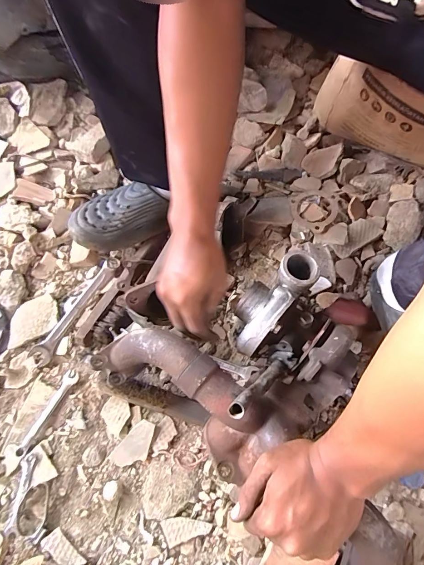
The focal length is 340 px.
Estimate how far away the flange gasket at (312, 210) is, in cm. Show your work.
Edges: (291, 212), (339, 212)
Real size across the view ≈ 8.7 cm
Size in the image = 339 - 291 = 48 px
Depth = focal length × real size / size in the image = 340 × 8.7 / 48 = 61.6 cm
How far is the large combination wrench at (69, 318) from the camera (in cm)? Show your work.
Edges: (115, 267), (36, 362)
Real size across the view ≈ 20.7 cm
Size in the image = √((115 - 36)² + (362 - 267)²) = 124 px
Depth = focal length × real size / size in the image = 340 × 20.7 / 124 = 56.8 cm
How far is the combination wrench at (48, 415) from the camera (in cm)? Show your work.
Edges: (75, 371), (19, 456)
Real size across the view ≈ 14.7 cm
Size in the image = √((75 - 19)² + (456 - 371)²) = 102 px
Depth = focal length × real size / size in the image = 340 × 14.7 / 102 = 49.0 cm
